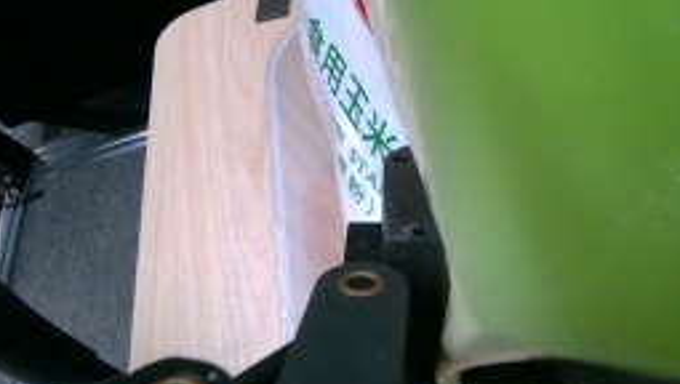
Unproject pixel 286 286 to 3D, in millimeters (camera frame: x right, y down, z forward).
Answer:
(-14, 25, 161)

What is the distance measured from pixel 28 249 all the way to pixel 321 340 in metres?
1.353

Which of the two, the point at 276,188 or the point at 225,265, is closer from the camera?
the point at 276,188

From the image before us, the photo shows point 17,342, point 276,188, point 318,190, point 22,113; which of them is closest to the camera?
point 276,188

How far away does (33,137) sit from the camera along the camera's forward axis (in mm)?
1396

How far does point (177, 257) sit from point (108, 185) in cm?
104.4

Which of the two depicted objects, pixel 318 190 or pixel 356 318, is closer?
pixel 356 318

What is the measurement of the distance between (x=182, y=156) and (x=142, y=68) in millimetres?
821

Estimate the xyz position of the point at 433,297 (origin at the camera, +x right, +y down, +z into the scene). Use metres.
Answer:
(0.013, 0.015, 0.081)

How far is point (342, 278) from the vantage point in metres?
0.075

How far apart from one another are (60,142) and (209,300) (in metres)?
1.239

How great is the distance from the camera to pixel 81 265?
3.877 ft

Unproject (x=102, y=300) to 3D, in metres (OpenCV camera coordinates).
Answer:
(-0.436, 0.197, 1.121)

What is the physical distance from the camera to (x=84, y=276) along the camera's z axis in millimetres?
1164

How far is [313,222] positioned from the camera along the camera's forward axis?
0.188 metres

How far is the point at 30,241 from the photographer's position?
1258mm

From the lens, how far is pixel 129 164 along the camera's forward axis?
1263 mm

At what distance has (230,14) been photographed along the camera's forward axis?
0.366m

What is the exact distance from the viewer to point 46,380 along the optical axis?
0.462 m

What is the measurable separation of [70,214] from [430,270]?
1.307 m

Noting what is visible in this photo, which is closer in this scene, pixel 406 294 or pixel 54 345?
pixel 406 294

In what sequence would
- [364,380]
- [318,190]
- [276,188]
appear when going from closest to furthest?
[364,380] → [276,188] → [318,190]

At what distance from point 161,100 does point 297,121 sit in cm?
18.0
